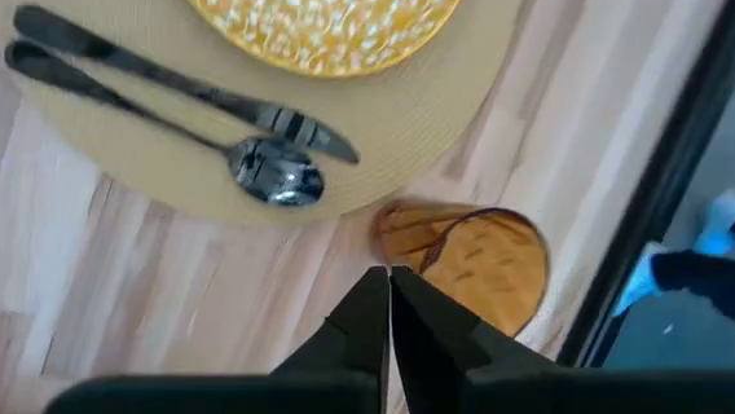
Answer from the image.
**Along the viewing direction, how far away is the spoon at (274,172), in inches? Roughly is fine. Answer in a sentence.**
The range from the camera to the spoon at (274,172) is 12 inches.

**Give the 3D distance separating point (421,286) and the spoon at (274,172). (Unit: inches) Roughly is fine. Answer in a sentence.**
The spoon at (274,172) lies at a distance from point (421,286) of about 9 inches.

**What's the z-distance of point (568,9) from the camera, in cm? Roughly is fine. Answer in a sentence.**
The range from the camera to point (568,9) is 36 centimeters.

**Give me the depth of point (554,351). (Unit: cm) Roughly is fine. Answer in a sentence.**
Looking through the camera, point (554,351) is about 43 centimeters away.

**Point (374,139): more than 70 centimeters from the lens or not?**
no

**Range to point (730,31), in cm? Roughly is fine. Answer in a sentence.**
From where the picture was taken, point (730,31) is about 41 centimeters away.

